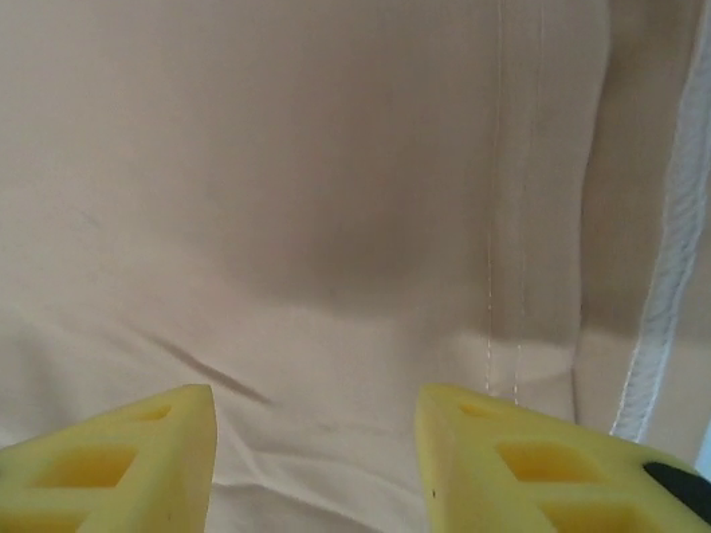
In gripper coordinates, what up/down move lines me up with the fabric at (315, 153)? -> 3.6 cm up.
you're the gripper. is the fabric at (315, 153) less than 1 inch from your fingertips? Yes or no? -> No.
